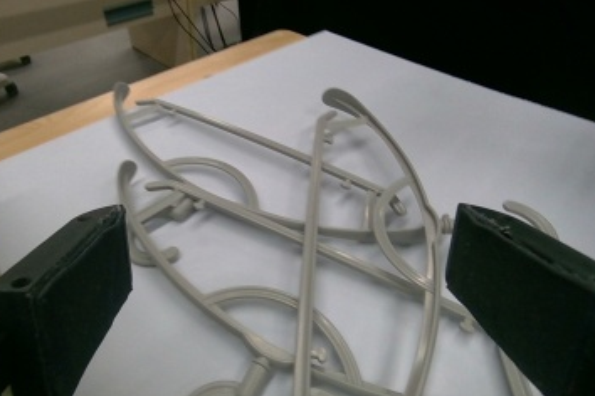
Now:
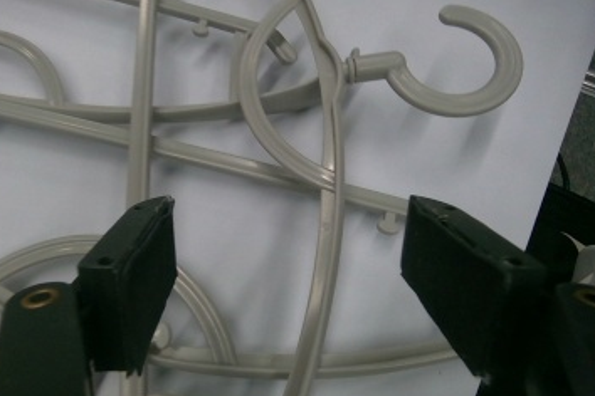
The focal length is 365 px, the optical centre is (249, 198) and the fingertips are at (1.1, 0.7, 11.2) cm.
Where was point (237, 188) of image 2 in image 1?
[363, 283]
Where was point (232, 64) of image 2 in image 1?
[366, 208]
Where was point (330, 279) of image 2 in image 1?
[431, 344]
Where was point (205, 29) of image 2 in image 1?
[349, 185]
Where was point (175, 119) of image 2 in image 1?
[325, 234]
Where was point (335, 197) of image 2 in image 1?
[434, 296]
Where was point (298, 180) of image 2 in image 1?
[407, 284]
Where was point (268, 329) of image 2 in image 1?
[382, 374]
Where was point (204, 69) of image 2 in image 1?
[341, 207]
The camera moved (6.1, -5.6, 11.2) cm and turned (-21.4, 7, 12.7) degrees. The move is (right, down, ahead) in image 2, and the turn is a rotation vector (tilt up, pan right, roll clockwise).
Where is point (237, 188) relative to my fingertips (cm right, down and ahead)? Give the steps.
In image 1: (363, 283)
Lens distortion: small
Corrected for the turn = (363, 283) rotated by (21.4, -7, -12.7) degrees = (315, 124)
Parallax in x = 315 − 237 = 78 px
Pixels from centre = 315 − 249 = 66 px
Depth = (focal length × move right − pixels from centre × move ahead) / parallax = (365 × 6.1 − 66 × 11.2) / 78 = (2226.5 − 739.2) / 78 = 1487.3 / 78 = 19.1 cm
Right of the camera = (x − centre x) × depth / focal length = (237 − 249) × 19.1 / 365 = -0.6 cm
Down from the camera = (y − centre y) × depth / focal length = (188 − 198) × 19.1 / 365 = -0.5 cm
Offset = (right, down, depth) − fingertips = (-0.6, -0.5, 19.1) − (1.1, 0.7, 11.2) = (-1.7, -1.2, 7.9) cm
Would the fingertips close on that exact spot? no
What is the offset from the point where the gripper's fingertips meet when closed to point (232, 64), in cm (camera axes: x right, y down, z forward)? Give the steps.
In image 1: (366, 208)
Lens distortion: small
Corrected for the turn = (366, 208) rotated by (21.4, -7, -12.7) degrees = (309, 46)
Parallax in x = 309 − 232 = 77 px
Pixels from centre = 309 − 249 = 60 px
Depth = (focal length × move right − pixels from centre × move ahead) / parallax = (365 × 6.1 − 60 × 11.2) / 77 = (2226.5 − 672) / 77 = 1554.5 / 77 = 20.2 cm
Right of the camera = (x − centre x) × depth / focal length = (232 − 249) × 20.2 / 365 = -0.9 cm
Down from the camera = (y − centre y) × depth / focal length = (64 − 198) × 20.2 / 365 = -7.4 cm
Offset = (right, down, depth) − fingertips = (-0.9, -7.4, 20.2) − (1.1, 0.7, 11.2) = (-2.0, -8.1, 9.0) cm
Would the fingertips close on that exact spot? no
